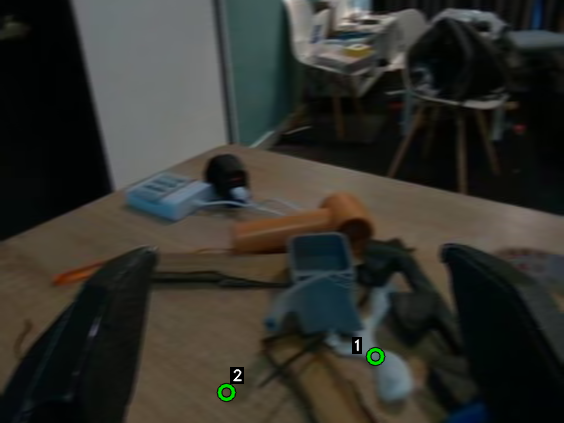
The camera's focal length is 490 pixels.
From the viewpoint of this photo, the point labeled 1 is 0.349 m away.
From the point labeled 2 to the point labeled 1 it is 0.108 m.
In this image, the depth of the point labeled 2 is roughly 0.343 m.
